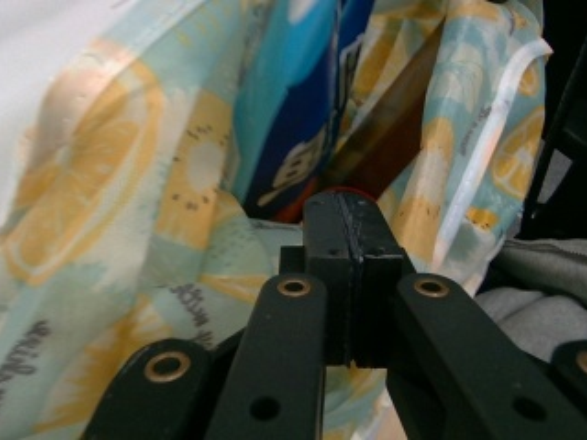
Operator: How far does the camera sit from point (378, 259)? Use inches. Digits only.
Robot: 3.3
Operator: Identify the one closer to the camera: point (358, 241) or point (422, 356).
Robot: point (422, 356)
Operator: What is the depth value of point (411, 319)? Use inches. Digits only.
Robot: 2.7
